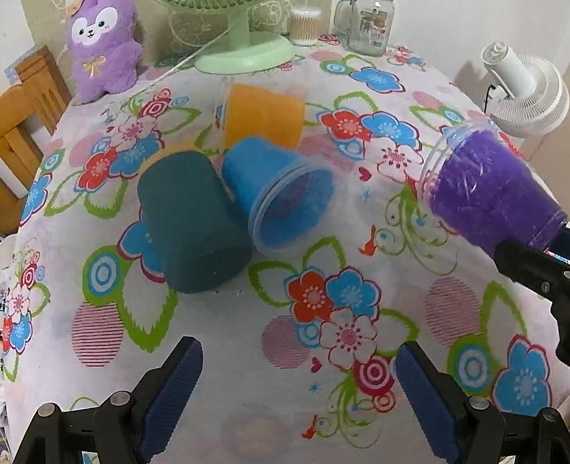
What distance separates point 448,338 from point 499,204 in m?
0.119

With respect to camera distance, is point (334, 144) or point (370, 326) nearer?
point (370, 326)

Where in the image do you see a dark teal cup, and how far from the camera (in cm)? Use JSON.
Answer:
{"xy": [192, 228], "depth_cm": 17.5}

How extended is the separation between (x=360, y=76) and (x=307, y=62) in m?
0.092

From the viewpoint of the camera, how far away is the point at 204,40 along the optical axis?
0.465 metres

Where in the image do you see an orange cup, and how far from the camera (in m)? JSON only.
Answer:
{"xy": [264, 114], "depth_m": 0.241}

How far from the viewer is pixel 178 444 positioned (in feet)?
0.473

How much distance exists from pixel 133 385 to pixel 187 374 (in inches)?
4.64

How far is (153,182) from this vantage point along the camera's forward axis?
0.196 m

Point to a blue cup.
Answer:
(281, 200)

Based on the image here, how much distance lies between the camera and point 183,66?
0.426m

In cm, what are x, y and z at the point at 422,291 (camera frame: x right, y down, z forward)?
(10.9, 4.5, 20.4)

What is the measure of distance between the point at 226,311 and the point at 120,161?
0.229 meters

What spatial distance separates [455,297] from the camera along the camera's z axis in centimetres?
20.1

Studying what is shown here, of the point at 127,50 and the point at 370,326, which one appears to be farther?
the point at 127,50

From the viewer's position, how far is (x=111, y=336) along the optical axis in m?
0.185

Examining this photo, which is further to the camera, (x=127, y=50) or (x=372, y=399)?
(x=127, y=50)

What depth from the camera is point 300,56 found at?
42.9cm

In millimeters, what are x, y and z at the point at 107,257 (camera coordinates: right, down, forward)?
(-162, 19, 223)

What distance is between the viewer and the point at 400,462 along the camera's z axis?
0.135 meters
